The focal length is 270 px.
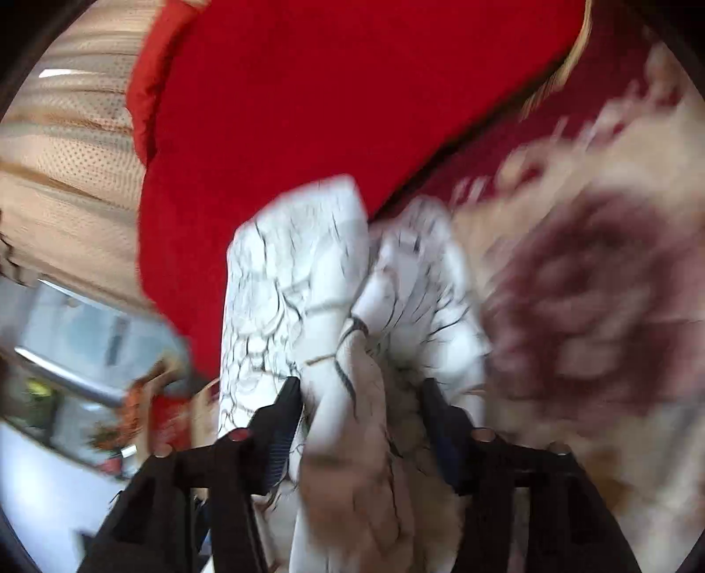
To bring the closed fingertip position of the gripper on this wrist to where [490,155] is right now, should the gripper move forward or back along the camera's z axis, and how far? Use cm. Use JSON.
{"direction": "forward", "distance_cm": 6.3}

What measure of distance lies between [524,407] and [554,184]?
148 mm

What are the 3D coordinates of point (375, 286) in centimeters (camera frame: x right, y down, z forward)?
(0.8, -1.1, 12.8)

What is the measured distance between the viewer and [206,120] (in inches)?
13.14

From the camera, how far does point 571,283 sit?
4.44 inches

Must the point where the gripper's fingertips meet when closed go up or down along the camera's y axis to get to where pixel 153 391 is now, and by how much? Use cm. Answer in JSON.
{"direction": "down", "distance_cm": 30.0}

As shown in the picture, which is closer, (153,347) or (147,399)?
(147,399)

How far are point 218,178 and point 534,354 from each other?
526mm

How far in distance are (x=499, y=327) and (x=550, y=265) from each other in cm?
4.9

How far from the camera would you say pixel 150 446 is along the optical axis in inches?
28.13

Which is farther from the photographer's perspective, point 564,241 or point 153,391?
point 153,391

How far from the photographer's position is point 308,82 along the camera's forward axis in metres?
0.25

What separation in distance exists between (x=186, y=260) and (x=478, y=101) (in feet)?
2.33

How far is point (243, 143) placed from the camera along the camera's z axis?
0.34 metres

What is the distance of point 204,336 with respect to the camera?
802 millimetres

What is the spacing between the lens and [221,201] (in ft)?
1.44

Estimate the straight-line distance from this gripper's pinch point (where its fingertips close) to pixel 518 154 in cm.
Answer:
21.5

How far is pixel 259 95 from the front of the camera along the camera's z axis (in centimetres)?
28.2

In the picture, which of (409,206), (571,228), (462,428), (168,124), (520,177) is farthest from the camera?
(168,124)

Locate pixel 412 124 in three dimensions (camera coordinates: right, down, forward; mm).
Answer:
(59, -201, 239)

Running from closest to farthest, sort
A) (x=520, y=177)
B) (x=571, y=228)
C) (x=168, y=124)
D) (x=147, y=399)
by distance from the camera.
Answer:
(x=571, y=228)
(x=520, y=177)
(x=168, y=124)
(x=147, y=399)

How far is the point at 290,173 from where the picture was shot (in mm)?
344

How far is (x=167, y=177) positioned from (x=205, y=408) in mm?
870

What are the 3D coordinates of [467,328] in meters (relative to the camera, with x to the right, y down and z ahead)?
(0.058, 0.010, 0.134)

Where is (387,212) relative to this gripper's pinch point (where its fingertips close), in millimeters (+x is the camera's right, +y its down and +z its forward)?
(34, -152, 176)

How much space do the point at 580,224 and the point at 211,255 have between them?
634 mm

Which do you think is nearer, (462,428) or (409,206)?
(462,428)
